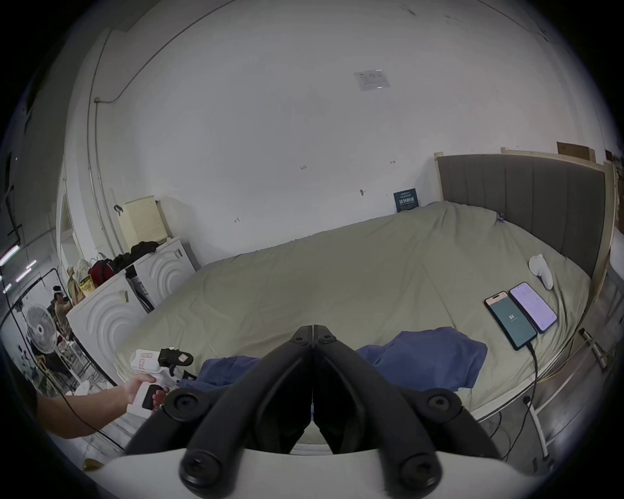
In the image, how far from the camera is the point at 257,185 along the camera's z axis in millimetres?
1289

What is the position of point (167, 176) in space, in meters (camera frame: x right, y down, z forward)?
(-1.370, -0.693, 1.315)

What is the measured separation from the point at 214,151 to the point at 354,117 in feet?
3.559

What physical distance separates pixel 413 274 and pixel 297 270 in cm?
48.8

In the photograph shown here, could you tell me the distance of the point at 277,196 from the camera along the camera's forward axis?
4.285 feet

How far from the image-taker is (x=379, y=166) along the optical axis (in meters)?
1.142

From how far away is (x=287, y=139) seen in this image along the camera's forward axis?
3.739 feet

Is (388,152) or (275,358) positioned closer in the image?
(275,358)

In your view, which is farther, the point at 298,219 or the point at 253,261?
the point at 298,219

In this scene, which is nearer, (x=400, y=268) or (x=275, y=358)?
(x=275, y=358)

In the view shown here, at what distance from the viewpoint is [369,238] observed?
0.894m

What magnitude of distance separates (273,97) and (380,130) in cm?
79.3

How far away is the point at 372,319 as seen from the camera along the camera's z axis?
0.426 m

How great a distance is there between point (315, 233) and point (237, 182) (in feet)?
2.380

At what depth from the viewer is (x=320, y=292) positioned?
60.6 centimetres

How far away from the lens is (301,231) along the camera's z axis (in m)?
1.385

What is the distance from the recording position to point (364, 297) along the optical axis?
51.2 centimetres

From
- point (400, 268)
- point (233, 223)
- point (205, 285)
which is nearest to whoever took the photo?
point (400, 268)

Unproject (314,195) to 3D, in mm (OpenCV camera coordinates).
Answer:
(17, -386, 1275)

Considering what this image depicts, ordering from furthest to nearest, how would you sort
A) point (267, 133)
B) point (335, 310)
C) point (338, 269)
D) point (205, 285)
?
point (267, 133), point (205, 285), point (338, 269), point (335, 310)

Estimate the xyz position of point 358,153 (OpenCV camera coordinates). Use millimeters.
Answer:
(316, -661, 1128)

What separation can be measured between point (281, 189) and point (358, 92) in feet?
2.980

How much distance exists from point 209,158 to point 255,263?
0.976 metres
